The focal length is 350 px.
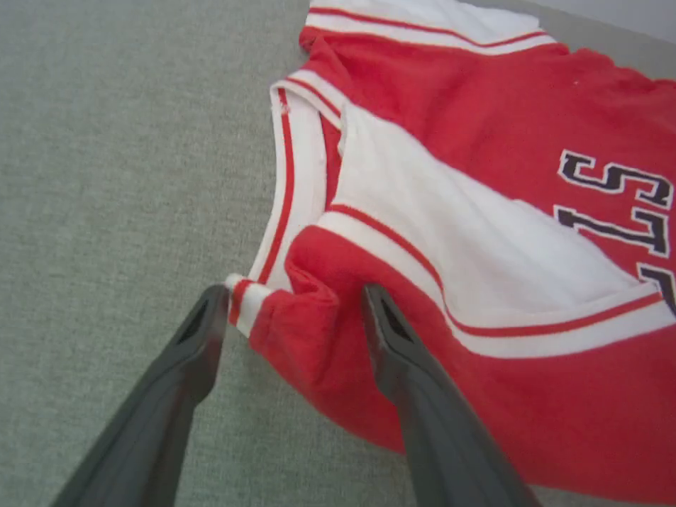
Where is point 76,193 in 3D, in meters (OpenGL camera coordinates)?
(-0.112, 0.026, -0.138)

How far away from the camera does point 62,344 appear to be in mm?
117

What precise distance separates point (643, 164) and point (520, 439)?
0.565 feet

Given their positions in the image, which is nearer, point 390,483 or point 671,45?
point 390,483

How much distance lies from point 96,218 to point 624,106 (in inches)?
11.59

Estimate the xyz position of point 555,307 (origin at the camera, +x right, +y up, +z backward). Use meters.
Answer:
(0.087, -0.022, -0.148)

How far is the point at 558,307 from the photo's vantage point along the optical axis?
14.8 cm

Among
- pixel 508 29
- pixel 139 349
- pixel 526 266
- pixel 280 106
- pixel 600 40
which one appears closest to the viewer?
pixel 139 349

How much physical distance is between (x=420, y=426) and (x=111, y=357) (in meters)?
0.110

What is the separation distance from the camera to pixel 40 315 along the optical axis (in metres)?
0.119

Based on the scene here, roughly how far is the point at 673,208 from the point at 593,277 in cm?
8.6

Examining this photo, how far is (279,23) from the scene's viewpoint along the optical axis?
0.688ft

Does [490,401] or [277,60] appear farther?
[277,60]

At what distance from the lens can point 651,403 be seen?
0.452ft

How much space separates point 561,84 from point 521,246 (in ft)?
0.442

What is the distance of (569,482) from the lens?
0.421 ft

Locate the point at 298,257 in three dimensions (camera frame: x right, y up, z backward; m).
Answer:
(-0.014, -0.001, -0.121)

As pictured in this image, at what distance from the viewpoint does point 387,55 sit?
199 millimetres

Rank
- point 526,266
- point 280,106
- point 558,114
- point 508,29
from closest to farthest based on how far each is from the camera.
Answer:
1. point 526,266
2. point 280,106
3. point 558,114
4. point 508,29

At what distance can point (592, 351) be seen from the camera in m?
0.143

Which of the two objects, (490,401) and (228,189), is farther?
(228,189)

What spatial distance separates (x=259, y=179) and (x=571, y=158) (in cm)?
16.5

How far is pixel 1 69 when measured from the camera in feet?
0.520
